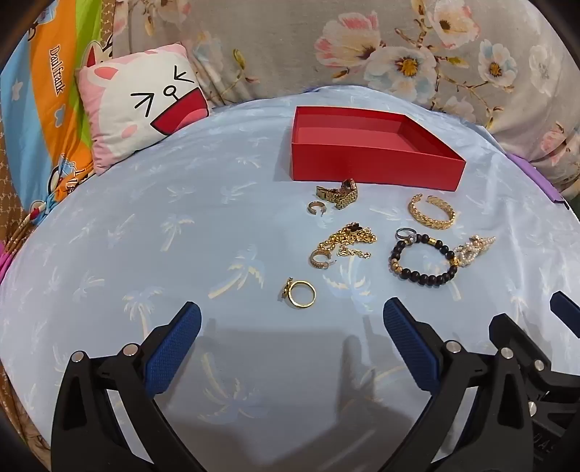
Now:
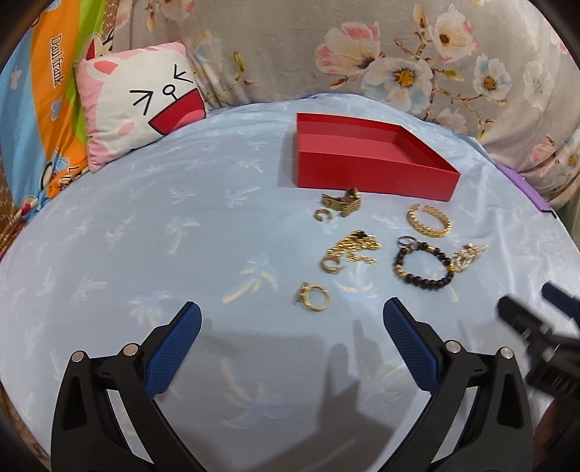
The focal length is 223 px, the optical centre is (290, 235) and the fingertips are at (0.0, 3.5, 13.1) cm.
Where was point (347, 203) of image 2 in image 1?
[343, 194]
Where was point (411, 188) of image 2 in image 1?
[414, 178]
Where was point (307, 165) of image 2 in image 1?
[302, 157]
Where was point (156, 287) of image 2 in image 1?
[149, 283]
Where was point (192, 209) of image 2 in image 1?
[188, 207]
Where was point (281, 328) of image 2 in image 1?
[264, 324]
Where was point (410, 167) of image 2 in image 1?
[413, 156]
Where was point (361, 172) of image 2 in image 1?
[360, 162]
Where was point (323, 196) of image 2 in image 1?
[318, 188]
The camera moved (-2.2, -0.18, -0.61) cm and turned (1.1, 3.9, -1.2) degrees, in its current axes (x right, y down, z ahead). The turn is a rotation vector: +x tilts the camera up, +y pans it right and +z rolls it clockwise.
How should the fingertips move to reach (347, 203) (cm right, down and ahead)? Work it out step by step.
Match in image 1: (343, 194)
Lens distortion: small
With the camera's turn undone = (343, 194) rotated by (-1.1, -3.9, 1.2) degrees = (328, 200)
Shift in x = 328 − 347 = -19 px
Pixels from centre = 328 − 290 = 38 px
Depth = (focal length × move right − pixels from centre × move ahead) / shift = (223 × (-2.2) − 38 × (-0.61)) / (-19) = (-490.6 − (-23.18)) / (-19) = -467.42 / (-19) = 24.6 cm
Right of the camera ≈ 6.5 cm
Down from the camera ≈ -3.7 cm
Offset = (right, down, depth) − fingertips = (6.5, -3.7, 24.6) − (0.0, 3.5, 13.1) = (6.5, -7.2, 11.5) cm
Between the fingers? no
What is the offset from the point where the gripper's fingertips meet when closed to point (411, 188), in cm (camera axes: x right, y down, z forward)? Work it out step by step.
Match in image 1: (414, 178)
Lens distortion: noticeable, but triangulation still works here
With the camera's turn undone = (414, 178) rotated by (-1.1, -3.9, 1.2) degrees = (395, 187)
Shift in x = 395 − 411 = -16 px
Pixels from centre = 395 − 290 = 105 px
Depth = (focal length × move right − pixels from centre × move ahead) / shift = (223 × (-2.2) − 105 × (-0.61)) / (-16) = (-490.6 − (-64.05)) / (-16) = -426.55 / (-16) = 26.7 cm
Right of the camera ≈ 16.5 cm
Down from the camera ≈ -6.4 cm
Offset = (right, down, depth) − fingertips = (16.5, -6.4, 26.7) − (0.0, 3.5, 13.1) = (16.5, -9.9, 13.6) cm
Between the fingers? no
